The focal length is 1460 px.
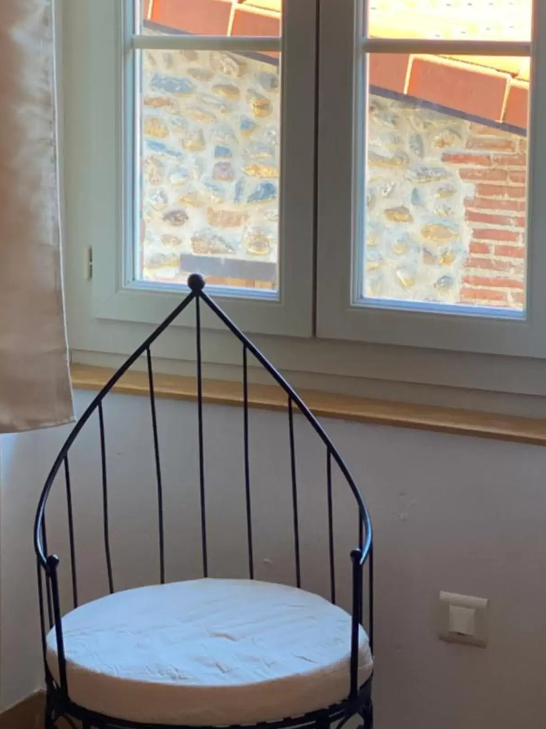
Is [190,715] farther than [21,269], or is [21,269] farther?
[21,269]

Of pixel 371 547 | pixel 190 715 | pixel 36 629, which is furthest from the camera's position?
pixel 36 629

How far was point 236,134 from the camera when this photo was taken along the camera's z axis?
8.33 ft

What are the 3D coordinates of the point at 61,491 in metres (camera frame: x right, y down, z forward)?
(-0.39, 0.23, 2.69)

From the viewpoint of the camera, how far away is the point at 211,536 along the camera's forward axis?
2.57m

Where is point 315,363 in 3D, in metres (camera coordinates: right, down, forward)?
(0.07, 0.00, 2.54)

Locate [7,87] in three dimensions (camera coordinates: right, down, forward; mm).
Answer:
(-412, -429, 2233)

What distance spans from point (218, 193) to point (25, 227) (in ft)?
1.37

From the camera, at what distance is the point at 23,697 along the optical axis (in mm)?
2690

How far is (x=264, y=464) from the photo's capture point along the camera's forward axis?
2512mm

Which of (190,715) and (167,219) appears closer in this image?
(190,715)

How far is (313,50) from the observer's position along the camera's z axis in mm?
2445

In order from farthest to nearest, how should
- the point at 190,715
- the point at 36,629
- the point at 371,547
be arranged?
1. the point at 36,629
2. the point at 371,547
3. the point at 190,715

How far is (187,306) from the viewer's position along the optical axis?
257 cm

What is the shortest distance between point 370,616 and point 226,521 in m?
0.41

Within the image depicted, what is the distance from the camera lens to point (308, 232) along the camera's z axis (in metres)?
2.51

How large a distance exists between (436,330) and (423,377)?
3.4 inches

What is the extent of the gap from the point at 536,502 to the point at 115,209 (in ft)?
3.02

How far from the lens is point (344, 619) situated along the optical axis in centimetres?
216

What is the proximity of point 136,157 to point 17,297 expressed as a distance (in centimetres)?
45

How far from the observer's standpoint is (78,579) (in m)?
2.68

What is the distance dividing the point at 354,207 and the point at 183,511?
0.61m

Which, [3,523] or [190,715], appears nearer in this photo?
[190,715]
